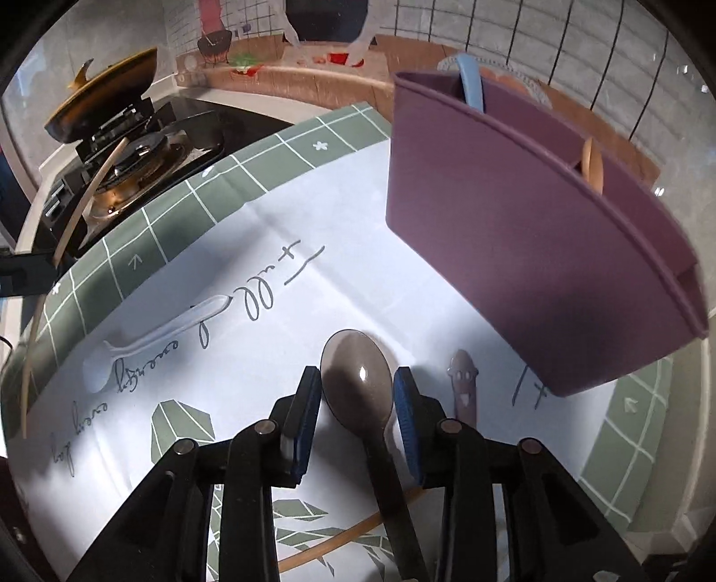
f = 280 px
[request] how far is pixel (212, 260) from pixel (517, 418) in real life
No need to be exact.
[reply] About 214 millimetres, straight-line.
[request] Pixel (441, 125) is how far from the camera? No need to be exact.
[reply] 98 millimetres.
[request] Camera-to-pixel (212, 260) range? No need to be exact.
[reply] It's roughly 169 millimetres from the lens.
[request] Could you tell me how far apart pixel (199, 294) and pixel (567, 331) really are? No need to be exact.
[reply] Looks like 209 millimetres.
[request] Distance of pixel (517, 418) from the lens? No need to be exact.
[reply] I'd estimate 122 millimetres.
